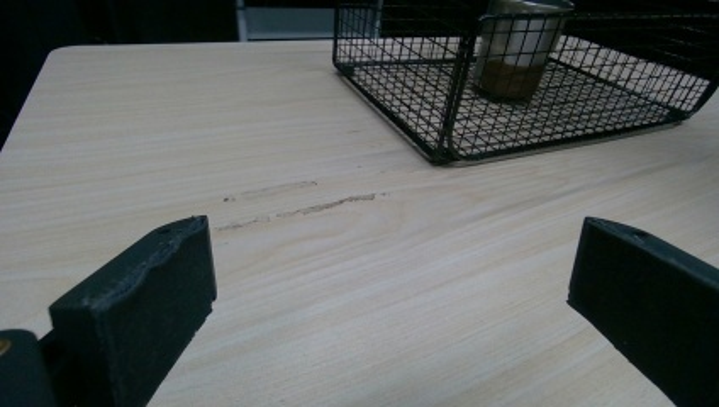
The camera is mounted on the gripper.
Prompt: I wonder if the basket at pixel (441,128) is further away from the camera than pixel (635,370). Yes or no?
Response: yes

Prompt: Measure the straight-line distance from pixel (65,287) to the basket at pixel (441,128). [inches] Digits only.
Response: 8.6

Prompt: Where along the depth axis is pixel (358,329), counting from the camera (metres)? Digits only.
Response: 0.151

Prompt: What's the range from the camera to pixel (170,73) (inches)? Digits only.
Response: 14.2

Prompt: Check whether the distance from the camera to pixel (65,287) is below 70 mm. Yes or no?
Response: no

